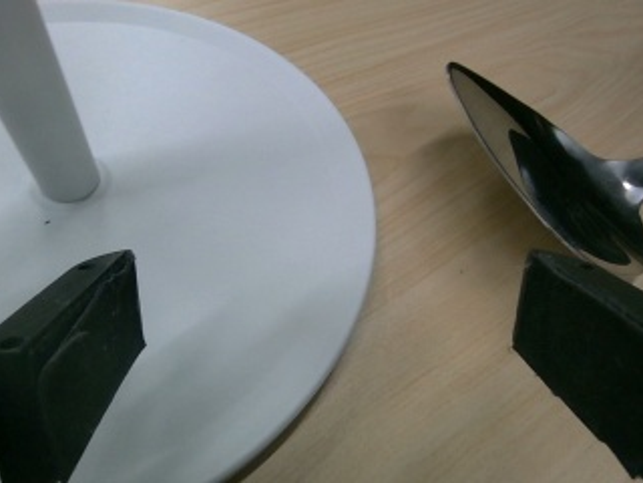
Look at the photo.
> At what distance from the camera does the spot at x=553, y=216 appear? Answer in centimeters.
The depth is 14.4 centimeters.
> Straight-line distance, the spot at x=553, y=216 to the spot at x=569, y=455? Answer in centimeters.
roughly 7.4 centimeters
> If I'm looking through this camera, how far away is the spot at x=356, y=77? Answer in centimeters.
Roughly 21.4 centimeters.
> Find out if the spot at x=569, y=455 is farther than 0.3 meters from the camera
no
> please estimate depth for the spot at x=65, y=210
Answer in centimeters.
Roughly 13.5 centimeters from the viewpoint.
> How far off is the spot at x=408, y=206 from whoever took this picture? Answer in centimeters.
The spot at x=408, y=206 sits about 17.9 centimeters away.
